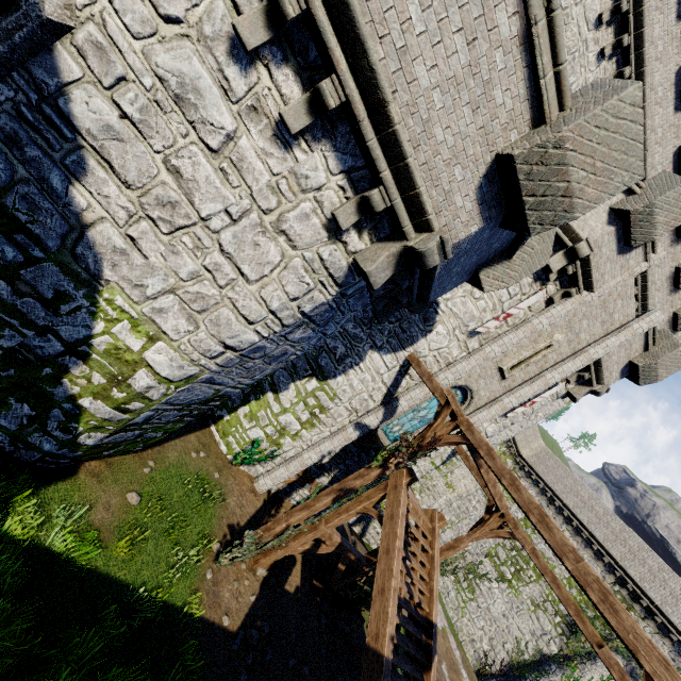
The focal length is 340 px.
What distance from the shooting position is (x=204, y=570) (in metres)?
8.78

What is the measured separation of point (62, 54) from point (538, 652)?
37876 mm

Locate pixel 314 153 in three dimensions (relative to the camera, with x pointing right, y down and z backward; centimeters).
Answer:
(-39, -277, -505)

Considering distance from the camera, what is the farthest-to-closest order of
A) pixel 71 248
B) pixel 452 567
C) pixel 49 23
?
pixel 452 567 → pixel 71 248 → pixel 49 23

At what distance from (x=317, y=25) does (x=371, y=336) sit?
9.16 m

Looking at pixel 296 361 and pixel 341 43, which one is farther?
pixel 296 361

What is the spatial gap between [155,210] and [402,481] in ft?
30.6

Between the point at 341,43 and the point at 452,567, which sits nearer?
the point at 341,43

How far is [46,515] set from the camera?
6.18 m

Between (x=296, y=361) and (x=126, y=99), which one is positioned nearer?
(x=126, y=99)

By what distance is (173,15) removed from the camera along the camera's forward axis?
4.05 meters

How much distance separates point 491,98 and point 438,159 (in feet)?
3.34

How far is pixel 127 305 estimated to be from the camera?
546cm

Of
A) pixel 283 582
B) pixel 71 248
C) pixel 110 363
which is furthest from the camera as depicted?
pixel 283 582

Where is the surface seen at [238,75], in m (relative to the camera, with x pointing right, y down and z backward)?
(-1.32, -3.46, -4.44)

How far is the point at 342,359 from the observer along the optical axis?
12.4 meters

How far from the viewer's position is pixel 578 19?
11.5 metres

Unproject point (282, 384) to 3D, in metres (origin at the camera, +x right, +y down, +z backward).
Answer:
(-2.14, 1.63, -12.58)

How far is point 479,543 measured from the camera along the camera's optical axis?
31781 millimetres

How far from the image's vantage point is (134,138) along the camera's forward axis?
4504mm

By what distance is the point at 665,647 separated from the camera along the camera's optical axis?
2233cm

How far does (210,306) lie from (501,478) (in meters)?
7.08

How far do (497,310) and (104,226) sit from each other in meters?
11.6
